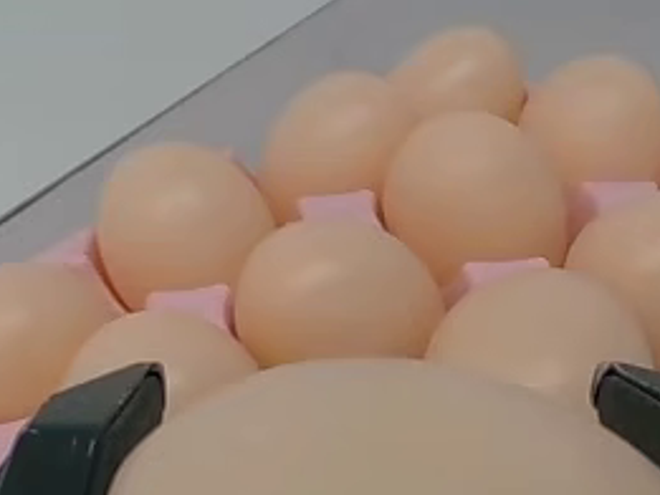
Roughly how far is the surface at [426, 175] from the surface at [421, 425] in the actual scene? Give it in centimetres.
14.2 centimetres
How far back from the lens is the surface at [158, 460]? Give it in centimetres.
7.3 centimetres
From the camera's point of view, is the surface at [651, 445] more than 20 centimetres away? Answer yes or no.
no
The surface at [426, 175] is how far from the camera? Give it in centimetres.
21.1 centimetres
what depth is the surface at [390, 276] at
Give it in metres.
0.186 metres
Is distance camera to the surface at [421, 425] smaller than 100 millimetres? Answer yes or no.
yes
